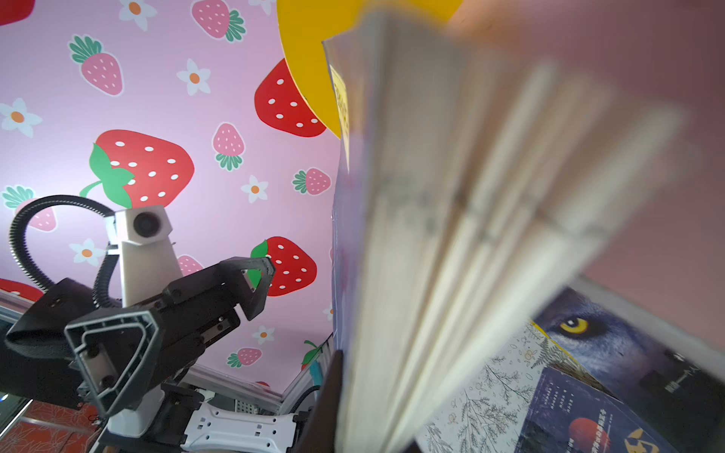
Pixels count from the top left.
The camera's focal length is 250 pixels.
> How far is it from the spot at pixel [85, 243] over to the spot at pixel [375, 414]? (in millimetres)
approx 794 millimetres
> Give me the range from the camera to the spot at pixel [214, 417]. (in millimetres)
Depth: 447 millimetres.
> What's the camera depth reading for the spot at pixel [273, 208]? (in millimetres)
Estimated at 654 millimetres.
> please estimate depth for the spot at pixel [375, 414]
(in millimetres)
Roughly 64 millimetres.
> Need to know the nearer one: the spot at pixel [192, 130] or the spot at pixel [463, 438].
I'd say the spot at pixel [463, 438].
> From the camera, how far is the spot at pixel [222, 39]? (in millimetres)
About 526 millimetres.
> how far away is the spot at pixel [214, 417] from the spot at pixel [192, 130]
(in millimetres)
That's roughly 535 millimetres.
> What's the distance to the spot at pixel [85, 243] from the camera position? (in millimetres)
It's roughly 566 millimetres from the lens.
